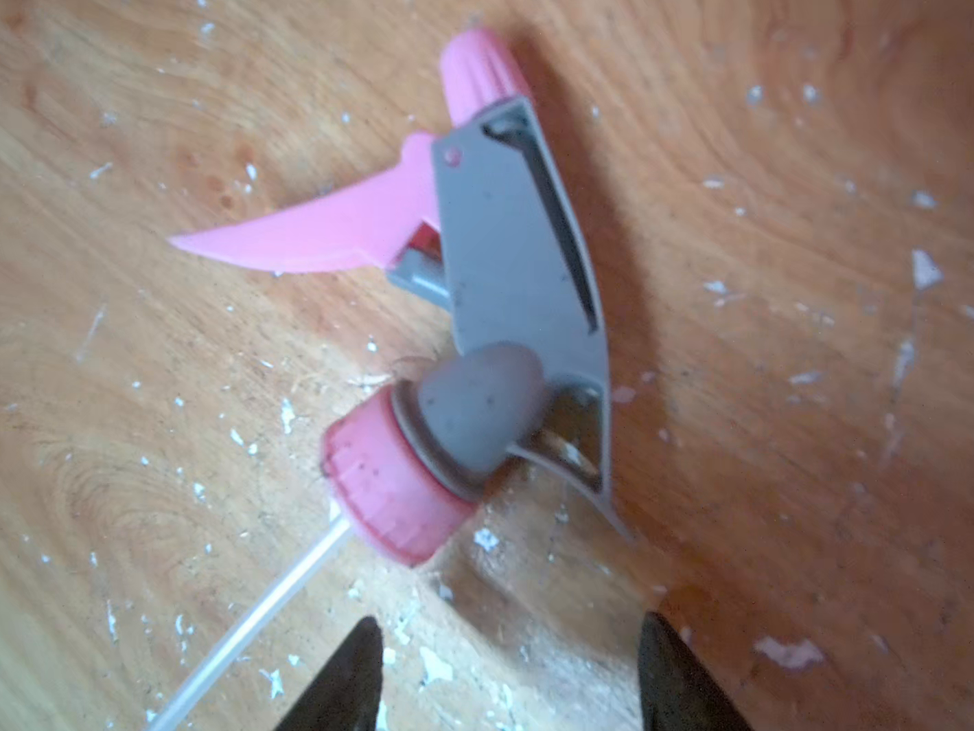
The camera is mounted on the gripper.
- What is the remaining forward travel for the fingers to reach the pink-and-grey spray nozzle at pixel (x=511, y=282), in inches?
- 0.8 in
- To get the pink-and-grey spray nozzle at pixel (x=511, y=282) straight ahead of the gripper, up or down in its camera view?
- Up
